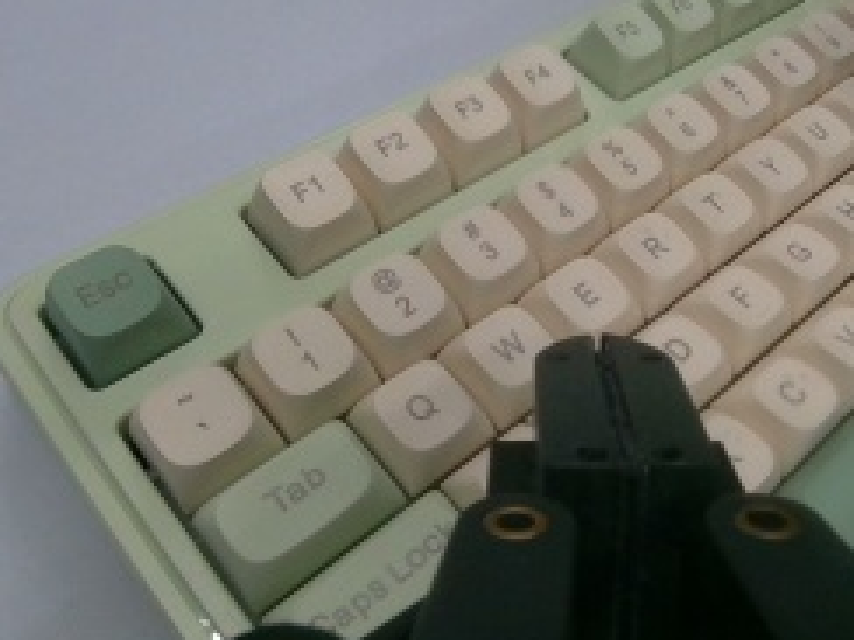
Would tapping the green Esc key @ [117, 316] from the right move it closer to the middle of the image?
no
Is the green Esc key @ [117, 316] most distant from the right or left edge of the photo?
right
